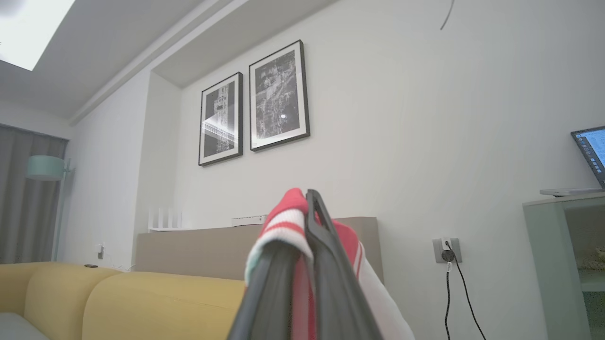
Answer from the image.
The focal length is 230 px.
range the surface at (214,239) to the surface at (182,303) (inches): 16
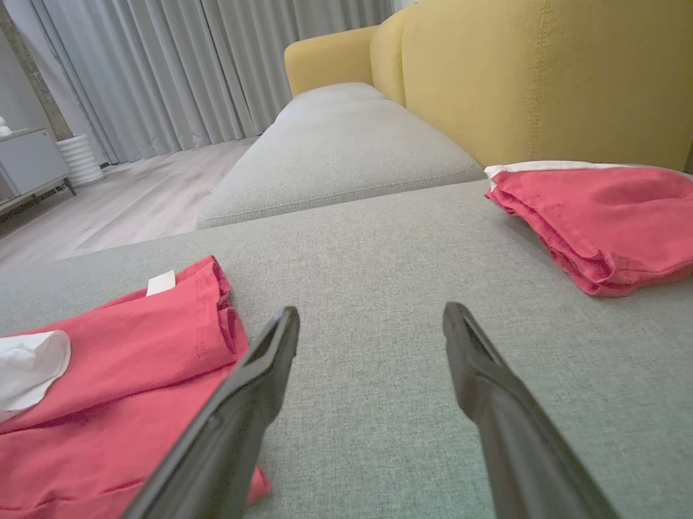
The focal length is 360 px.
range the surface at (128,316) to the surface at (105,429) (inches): 3
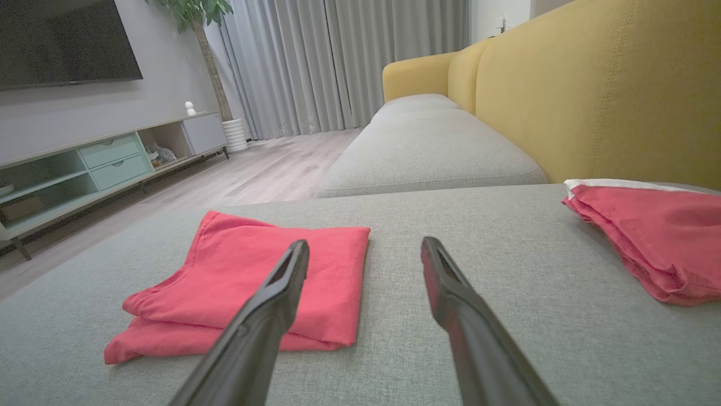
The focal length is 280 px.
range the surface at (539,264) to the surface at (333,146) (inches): 105
